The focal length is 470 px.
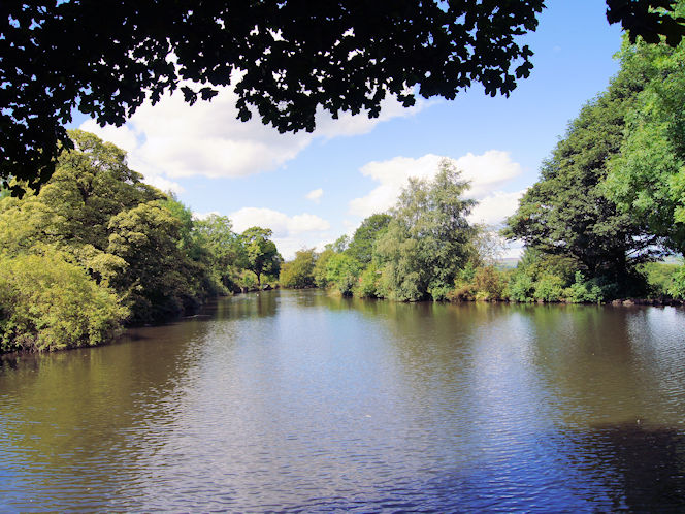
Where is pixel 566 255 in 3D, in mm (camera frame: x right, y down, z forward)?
(17302, -118, 36829)

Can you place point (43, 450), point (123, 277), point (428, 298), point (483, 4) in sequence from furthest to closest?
point (428, 298)
point (123, 277)
point (43, 450)
point (483, 4)

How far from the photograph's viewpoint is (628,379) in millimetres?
12717

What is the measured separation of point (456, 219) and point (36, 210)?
33.6 m

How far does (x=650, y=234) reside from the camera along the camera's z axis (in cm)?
3186

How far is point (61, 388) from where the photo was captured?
13.1 meters

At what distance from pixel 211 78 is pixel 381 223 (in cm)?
6832

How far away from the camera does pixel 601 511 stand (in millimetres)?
6174

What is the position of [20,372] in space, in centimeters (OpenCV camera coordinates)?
(-1061, 378, 1517)

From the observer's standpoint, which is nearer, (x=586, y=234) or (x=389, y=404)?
(x=389, y=404)

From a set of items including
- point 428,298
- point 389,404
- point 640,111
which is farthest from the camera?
point 428,298

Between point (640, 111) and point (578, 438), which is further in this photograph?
point (640, 111)

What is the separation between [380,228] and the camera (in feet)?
228

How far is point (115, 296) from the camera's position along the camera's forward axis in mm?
22256

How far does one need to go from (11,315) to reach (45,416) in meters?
10.0

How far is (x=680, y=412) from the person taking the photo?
9.92 metres

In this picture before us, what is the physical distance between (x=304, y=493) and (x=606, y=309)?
1195 inches

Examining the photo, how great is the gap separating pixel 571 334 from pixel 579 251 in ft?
56.2

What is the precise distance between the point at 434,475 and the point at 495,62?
6.03 m

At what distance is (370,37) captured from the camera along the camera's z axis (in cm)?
451

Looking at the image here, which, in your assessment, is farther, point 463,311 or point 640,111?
point 463,311

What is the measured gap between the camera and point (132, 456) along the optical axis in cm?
842

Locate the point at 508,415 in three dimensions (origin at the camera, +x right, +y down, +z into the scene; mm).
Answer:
(3578, 3428, 10287)
